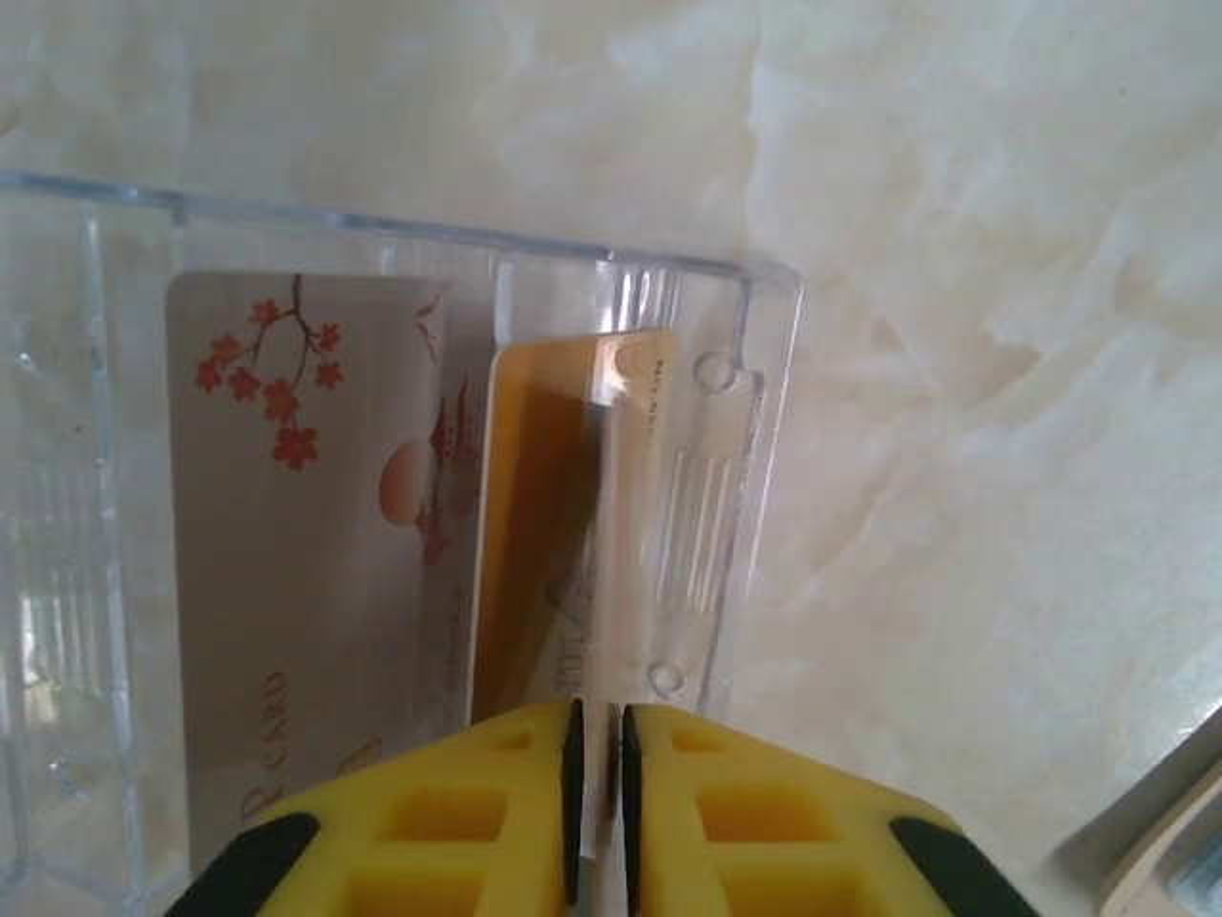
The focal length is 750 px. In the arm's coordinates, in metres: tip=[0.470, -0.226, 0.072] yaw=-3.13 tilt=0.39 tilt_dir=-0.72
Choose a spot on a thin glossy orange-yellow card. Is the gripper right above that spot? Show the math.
Thin glossy orange-yellow card: at (556, 516)
Going straight down, the gripper lands at: (686, 593)
Offset right in the image ≈ -0.010 m
Offset up in the image ≈ 0.026 m
Image right, in the arm's axes = (cos(yaw), sin(yaw)) = (cos(-3.13), sin(-3.13)) = (-1.000, -0.012)
Image up, in the arm's axes = (-sin(yaw), cos(yaw)) = (0.012, -1.000)
Move = offset right × image right + offset up × image up = -0.010 × (-1.000, -0.012) + 0.026 × (0.012, -1.000) = (0.010, -0.026) m
New position = tip + move = (0.470, -0.226) + (0.010, -0.026) = (0.480, -0.252) m
Length of the move = √(0.010² + (-0.026)²) = 0.028 m
Lined up (within 0.02 m)? 0.028 ≥ 0.02, so no
